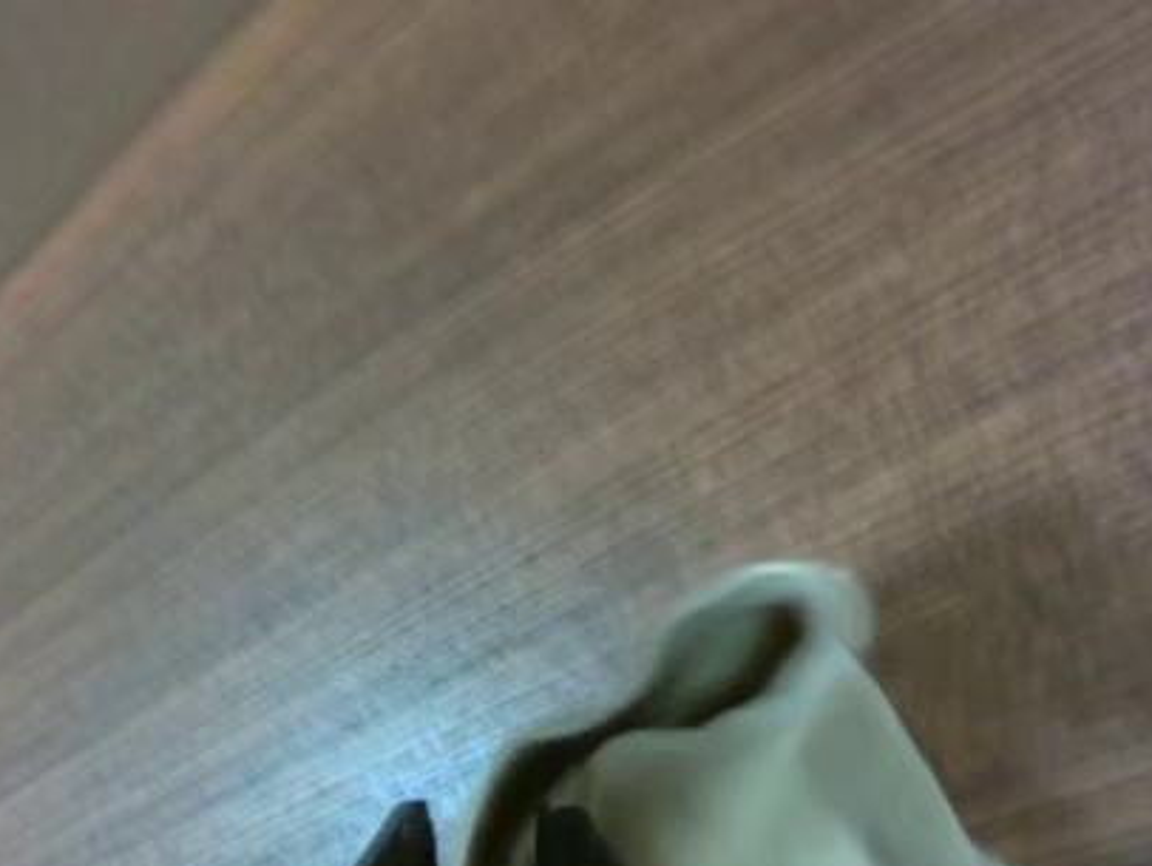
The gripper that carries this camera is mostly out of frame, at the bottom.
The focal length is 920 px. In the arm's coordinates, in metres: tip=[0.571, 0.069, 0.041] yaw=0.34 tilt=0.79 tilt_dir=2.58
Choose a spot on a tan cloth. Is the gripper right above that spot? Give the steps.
Tan cloth: pixel (753, 782)
Where the gripper would land: (669, 796)
Error right in the picture ≈ 0.012 m
Error up in the picture ≈ 0.003 m
Picture right, in the arm's axes = (cos(yaw), sin(yaw)) = (cos(0.34), sin(0.34)) = (0.943, 0.333)
Picture up, in the arm's axes = (-sin(yaw), cos(yaw)) = (-0.333, 0.943)
Move = error right · picture right + error up · picture up = 0.012 · (0.943, 0.333) + 0.003 · (-0.333, 0.943) = (0.010, 0.007) m
Goal = tip + move = (0.571, 0.069) + (0.010, 0.007) = (0.581, 0.076) m
Distance to move = √(0.010² + 0.007²) = 0.012 m
Lined up (within 0.02 m)? 0.012 < 0.02, so yes
